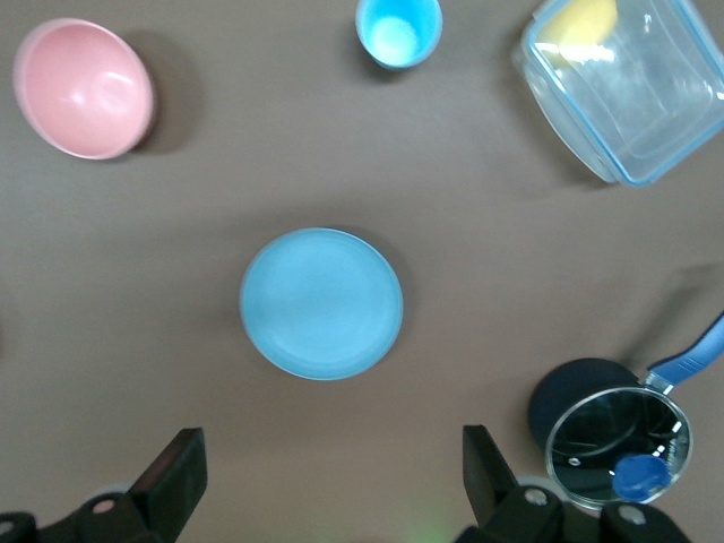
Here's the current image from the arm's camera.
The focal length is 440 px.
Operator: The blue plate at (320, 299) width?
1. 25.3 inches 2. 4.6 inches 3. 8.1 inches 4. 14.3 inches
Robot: 3
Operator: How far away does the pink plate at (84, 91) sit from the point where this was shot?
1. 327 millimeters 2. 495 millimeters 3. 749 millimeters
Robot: 2
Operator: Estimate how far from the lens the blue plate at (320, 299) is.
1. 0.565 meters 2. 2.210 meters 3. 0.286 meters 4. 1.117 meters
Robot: 1
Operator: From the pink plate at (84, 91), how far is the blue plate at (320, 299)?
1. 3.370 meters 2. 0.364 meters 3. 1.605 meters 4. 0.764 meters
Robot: 2
